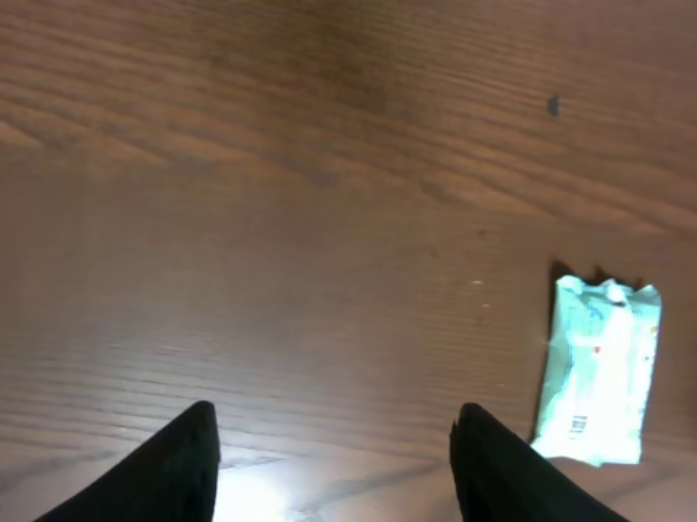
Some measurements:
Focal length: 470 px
The depth of the packet @ (600,369) is 33cm.
The camera sees the spot at pixel (295,163) at a depth of 31cm.
From the viewpoint of this photo, the spot at pixel (141,387) is 29cm away.
The distance from the camera to the spot at pixel (140,42) comes out to 29cm.
Relative to the camera, the spot at pixel (257,409) sits at a depth of 30cm.
The depth of the spot at pixel (352,34) is 32cm.
